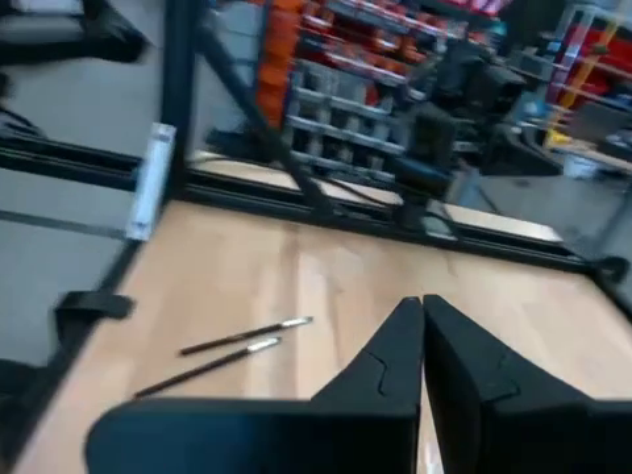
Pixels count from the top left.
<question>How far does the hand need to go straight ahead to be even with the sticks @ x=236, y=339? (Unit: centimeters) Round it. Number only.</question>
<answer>27</answer>
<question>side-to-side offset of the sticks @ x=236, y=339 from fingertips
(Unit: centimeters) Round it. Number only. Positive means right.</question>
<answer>-15</answer>
